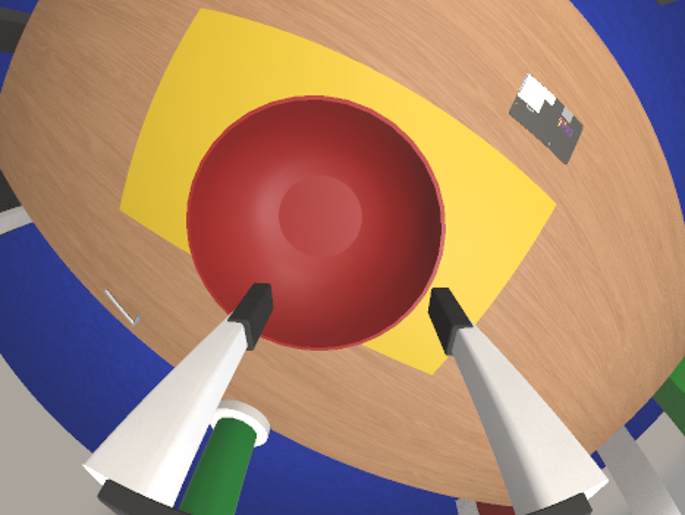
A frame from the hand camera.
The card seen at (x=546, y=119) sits 207 mm from the camera.
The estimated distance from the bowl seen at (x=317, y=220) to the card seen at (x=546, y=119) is 246 mm.
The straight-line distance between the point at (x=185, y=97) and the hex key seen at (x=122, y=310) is 276 mm.
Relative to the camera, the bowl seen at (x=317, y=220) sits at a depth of 250 mm.
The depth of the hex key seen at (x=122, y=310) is 299 mm.
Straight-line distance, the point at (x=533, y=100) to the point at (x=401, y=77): 132 mm.
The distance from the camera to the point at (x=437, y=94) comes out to 211 mm.
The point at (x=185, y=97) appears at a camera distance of 218 mm.
